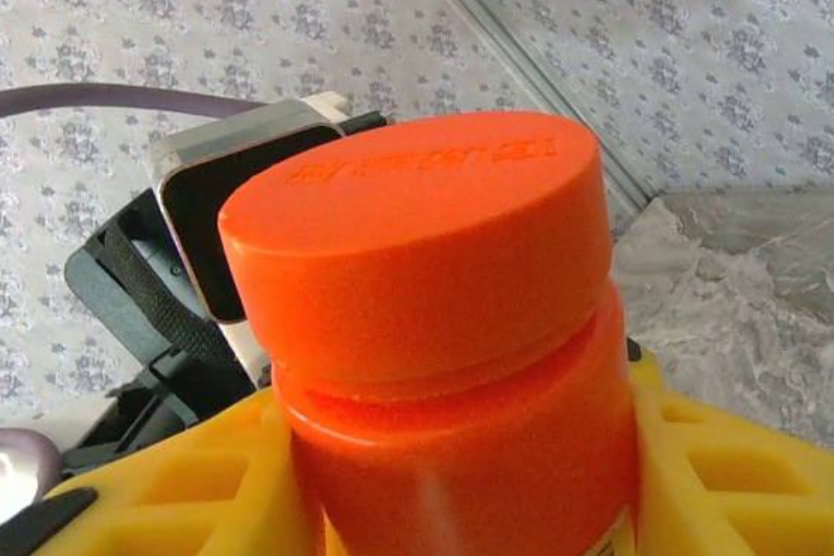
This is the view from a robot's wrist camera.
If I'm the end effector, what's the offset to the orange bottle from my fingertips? To land the fingertips on the orange bottle, translate the gripper 5 mm to the left, 42 mm up and 20 mm back.
